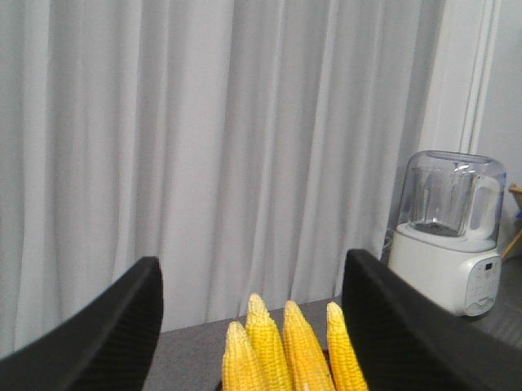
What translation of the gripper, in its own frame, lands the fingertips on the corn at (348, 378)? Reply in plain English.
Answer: Roughly 10.9 centimetres to the right, 29.3 centimetres down and 23.0 centimetres forward.
